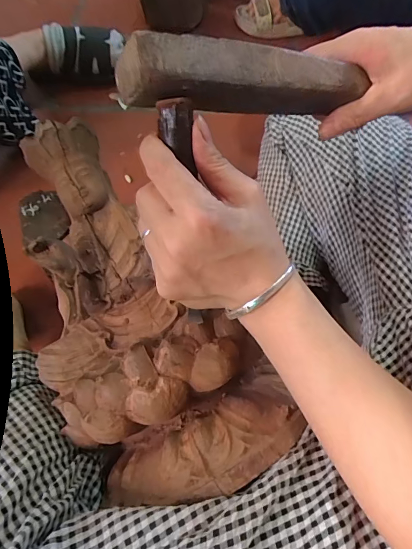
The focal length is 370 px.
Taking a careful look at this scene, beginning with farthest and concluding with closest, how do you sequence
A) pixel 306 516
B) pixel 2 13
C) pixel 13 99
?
pixel 2 13
pixel 13 99
pixel 306 516

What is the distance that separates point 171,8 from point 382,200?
696 millimetres

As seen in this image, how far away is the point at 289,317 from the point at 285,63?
0.552 ft

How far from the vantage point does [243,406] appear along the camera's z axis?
0.940 feet

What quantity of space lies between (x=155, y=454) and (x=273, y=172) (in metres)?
0.384

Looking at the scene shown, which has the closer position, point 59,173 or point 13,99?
point 59,173

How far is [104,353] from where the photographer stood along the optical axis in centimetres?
31.3

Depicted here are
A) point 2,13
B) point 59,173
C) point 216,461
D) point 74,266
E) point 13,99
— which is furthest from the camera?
point 2,13

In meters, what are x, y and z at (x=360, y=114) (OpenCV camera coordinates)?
(0.121, -0.125, 0.290)

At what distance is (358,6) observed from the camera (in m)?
0.570

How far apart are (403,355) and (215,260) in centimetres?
20.0

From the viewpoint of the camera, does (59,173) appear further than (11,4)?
No

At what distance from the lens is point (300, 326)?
0.229 metres

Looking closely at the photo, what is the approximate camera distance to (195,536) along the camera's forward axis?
217 millimetres

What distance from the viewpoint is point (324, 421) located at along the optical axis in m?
0.221

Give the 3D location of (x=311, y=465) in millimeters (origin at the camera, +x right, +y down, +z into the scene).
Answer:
(74, 133, 257)

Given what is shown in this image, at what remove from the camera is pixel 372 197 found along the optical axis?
401mm

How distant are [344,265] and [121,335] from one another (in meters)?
0.287

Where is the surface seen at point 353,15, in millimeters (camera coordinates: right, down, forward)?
(230, -404, 578)

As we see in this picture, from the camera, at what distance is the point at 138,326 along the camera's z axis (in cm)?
31.9

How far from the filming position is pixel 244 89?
0.236m

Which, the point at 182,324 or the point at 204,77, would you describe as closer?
the point at 204,77

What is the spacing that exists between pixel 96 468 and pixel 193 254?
214 millimetres
